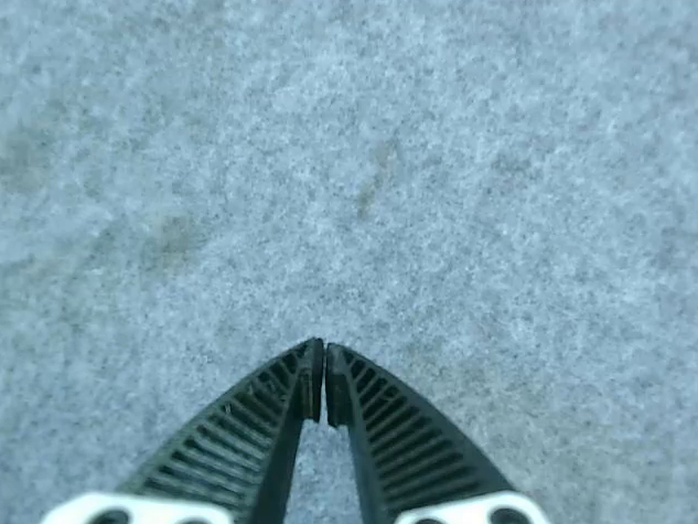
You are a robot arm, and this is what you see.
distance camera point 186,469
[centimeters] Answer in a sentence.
Along the camera's viewing axis, point 186,469 is 8.3 cm out.
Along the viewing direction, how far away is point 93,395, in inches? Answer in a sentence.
From the lens, point 93,395 is about 5.6 in away.
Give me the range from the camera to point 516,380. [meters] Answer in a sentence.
Point 516,380 lies at roughly 0.132 m from the camera.
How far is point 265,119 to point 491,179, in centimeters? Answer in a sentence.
The direct distance between point 265,119 and point 491,179 works out to 6.9 cm.
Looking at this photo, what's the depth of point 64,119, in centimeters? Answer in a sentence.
Point 64,119 is at a depth of 15.7 cm.
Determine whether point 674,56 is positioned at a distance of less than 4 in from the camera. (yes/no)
no
